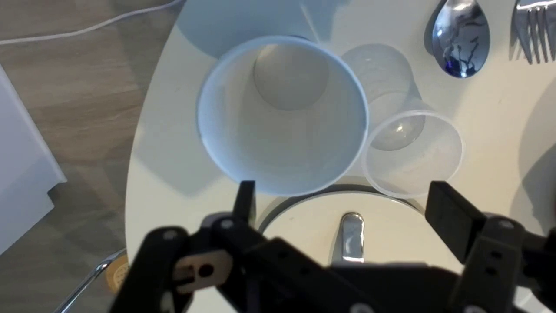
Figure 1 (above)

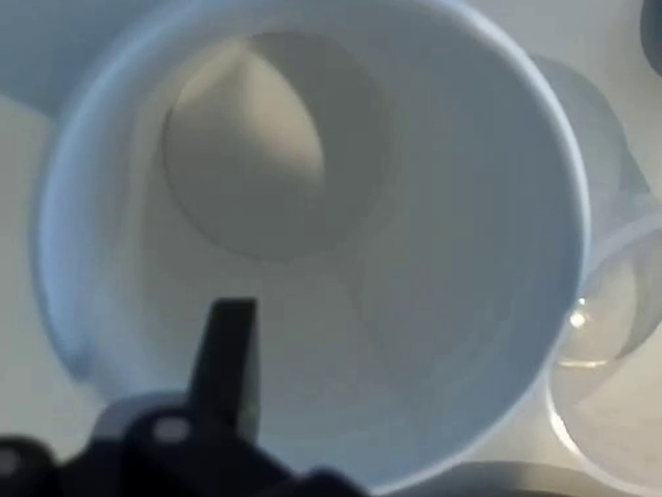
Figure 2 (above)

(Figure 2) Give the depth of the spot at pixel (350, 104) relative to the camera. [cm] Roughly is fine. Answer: 26
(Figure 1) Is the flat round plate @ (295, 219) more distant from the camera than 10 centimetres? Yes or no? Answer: Yes.
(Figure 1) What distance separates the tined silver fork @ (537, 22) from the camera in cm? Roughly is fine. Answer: 23
